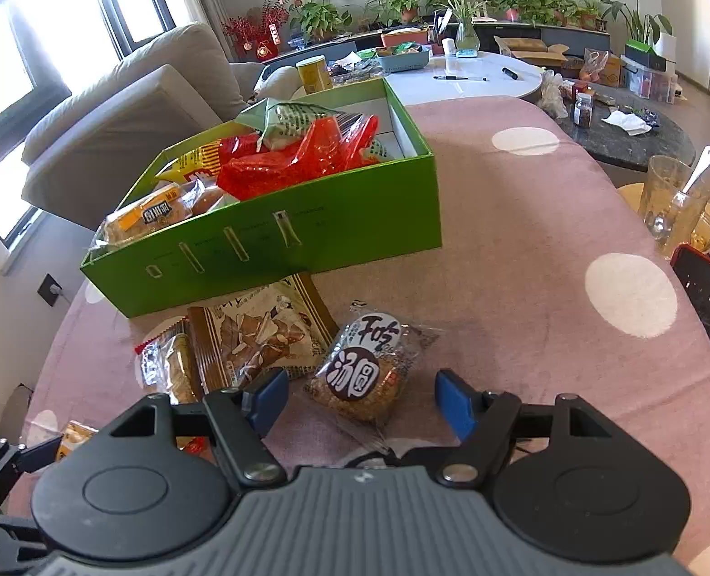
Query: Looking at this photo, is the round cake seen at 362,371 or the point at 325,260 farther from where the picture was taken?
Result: the point at 325,260
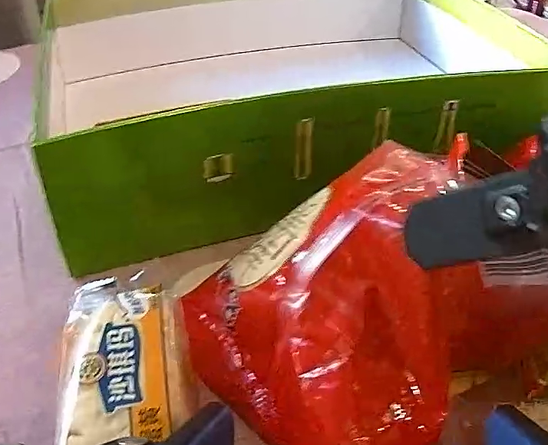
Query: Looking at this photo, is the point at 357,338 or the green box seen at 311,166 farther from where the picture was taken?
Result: the green box seen at 311,166
